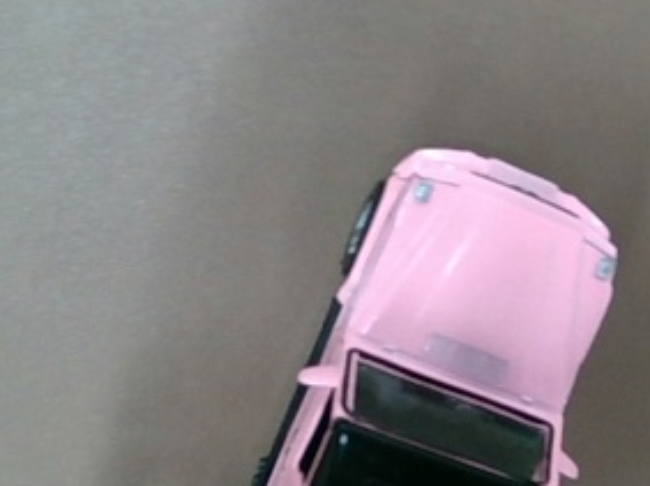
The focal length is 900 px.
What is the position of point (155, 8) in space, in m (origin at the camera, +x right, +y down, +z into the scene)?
(-0.034, -0.048, 0.187)

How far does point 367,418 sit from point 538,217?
0.05 meters

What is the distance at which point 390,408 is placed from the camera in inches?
6.19

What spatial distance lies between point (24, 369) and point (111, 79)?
0.06 metres

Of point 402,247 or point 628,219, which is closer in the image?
point 402,247

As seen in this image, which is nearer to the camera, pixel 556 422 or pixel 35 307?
pixel 556 422

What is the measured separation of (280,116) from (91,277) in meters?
0.05

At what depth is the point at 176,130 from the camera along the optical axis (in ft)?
0.63

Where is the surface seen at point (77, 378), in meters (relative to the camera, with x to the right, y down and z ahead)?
(-0.052, 0.029, 0.198)

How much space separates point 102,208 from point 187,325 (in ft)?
0.10

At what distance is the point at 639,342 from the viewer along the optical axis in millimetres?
200

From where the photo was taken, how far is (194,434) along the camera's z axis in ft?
0.66

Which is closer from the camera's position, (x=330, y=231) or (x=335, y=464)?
(x=335, y=464)

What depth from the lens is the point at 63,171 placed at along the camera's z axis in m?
0.19

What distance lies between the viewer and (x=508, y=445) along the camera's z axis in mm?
158

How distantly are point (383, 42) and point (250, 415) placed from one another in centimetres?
8.6

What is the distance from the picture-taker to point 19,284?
195 millimetres

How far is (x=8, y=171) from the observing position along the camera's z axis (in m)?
0.19

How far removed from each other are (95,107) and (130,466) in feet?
0.26

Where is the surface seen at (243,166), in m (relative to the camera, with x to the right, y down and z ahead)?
(-0.017, -0.016, 0.192)

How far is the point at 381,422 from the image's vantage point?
154 mm
